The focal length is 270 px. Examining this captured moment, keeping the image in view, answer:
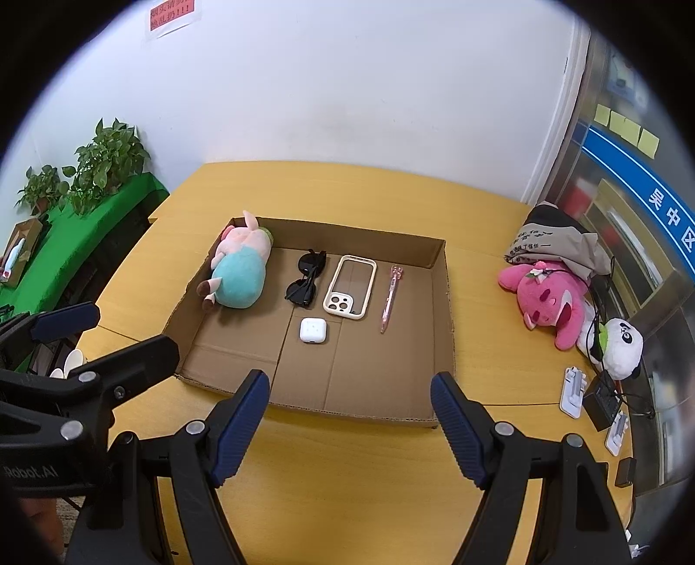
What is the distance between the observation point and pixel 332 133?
2.623 feet

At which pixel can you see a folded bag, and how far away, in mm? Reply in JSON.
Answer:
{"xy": [552, 244], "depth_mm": 502}

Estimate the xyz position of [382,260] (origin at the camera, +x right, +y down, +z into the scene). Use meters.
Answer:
(0.072, -0.085, 0.569)

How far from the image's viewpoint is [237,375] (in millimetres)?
396

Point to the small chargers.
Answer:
(574, 389)

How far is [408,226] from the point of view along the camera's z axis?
0.669 m

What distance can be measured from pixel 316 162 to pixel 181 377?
847mm

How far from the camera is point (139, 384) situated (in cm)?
7.3

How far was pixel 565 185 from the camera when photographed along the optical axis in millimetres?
711

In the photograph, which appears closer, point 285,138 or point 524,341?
point 524,341

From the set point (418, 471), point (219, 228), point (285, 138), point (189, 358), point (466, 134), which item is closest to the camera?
point (418, 471)

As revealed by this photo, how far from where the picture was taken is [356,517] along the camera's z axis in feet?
0.922

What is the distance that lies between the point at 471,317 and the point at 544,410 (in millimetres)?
247

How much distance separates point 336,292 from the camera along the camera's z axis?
509 millimetres

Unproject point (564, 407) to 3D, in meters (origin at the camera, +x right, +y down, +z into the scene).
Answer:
(0.425, 0.212, 0.367)

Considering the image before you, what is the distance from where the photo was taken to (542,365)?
0.436 metres

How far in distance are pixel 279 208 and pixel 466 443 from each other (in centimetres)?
72.0

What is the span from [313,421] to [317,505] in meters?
0.131

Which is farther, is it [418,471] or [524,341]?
[524,341]
